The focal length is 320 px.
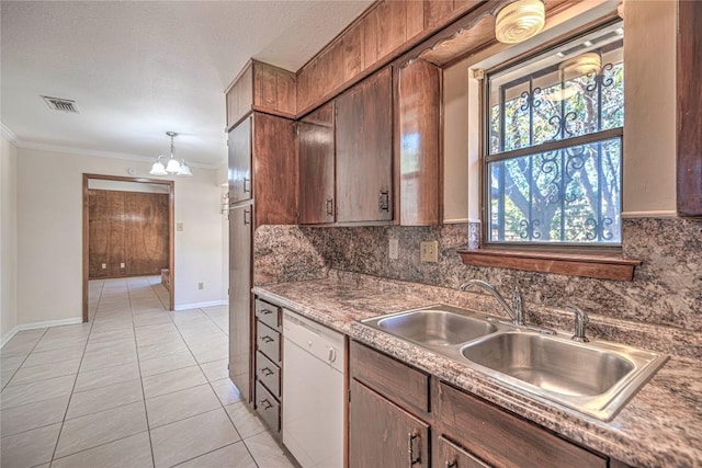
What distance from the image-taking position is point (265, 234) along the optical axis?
226cm

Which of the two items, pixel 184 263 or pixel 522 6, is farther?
pixel 184 263

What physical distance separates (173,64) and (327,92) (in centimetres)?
113

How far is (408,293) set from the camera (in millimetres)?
1871

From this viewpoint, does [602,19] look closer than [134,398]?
Yes

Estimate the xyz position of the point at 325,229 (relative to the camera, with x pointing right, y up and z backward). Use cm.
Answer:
(-21, 4, -257)

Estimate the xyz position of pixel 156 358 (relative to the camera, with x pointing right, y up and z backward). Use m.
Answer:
(-1.98, -1.27, -3.28)

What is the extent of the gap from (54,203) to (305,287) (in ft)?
14.2

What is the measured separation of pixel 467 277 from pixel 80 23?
8.18 ft

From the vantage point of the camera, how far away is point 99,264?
324 inches

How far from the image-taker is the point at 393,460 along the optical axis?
3.66 ft

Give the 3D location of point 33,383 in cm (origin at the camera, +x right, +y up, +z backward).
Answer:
(-270, -127, -275)

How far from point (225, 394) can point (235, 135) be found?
2.05 m

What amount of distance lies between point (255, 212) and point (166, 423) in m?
1.55

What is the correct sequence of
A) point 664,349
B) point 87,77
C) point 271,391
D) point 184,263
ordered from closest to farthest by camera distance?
point 664,349 < point 271,391 < point 87,77 < point 184,263

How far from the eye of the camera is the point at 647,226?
1075 mm

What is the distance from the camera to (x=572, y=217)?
137 centimetres

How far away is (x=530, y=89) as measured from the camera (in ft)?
5.05

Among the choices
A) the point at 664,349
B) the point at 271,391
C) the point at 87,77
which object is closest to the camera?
the point at 664,349

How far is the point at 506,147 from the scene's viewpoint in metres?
1.61

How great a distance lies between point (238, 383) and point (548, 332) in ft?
7.24

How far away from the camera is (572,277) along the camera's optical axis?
1241 millimetres

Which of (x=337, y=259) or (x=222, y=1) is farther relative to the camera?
(x=337, y=259)
